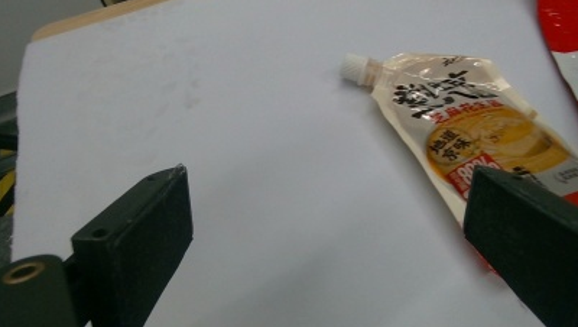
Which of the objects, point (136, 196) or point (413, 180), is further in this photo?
point (413, 180)

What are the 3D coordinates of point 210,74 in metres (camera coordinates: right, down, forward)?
(-0.063, -0.072, 0.253)

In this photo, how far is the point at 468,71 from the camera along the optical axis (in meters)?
0.21

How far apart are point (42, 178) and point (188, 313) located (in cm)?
13.9

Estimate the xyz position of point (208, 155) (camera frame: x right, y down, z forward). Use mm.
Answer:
(-51, -5, 201)

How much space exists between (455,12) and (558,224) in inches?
10.75

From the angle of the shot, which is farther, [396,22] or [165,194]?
[396,22]

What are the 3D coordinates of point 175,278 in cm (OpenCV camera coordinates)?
(-5.6, 5.6, 15.5)

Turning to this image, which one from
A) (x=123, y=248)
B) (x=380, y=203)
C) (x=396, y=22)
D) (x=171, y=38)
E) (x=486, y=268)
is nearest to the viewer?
(x=123, y=248)

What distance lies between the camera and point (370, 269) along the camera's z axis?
14.7 cm

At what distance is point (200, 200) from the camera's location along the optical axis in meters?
0.18

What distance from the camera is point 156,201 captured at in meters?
0.07

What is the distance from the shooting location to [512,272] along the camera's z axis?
77 millimetres

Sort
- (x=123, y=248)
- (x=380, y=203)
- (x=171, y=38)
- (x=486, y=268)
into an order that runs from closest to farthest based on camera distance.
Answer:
(x=123, y=248)
(x=486, y=268)
(x=380, y=203)
(x=171, y=38)

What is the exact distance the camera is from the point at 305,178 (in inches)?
7.20

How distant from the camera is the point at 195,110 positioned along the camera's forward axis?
228 millimetres

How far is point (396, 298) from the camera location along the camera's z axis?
5.45 inches

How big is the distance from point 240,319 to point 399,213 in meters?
0.09

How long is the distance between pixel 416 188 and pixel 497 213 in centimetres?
9.1

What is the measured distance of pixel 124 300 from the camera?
2.48 inches

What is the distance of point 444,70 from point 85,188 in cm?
24.9

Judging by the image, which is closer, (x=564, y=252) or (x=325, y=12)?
(x=564, y=252)

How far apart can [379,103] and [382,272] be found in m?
0.11
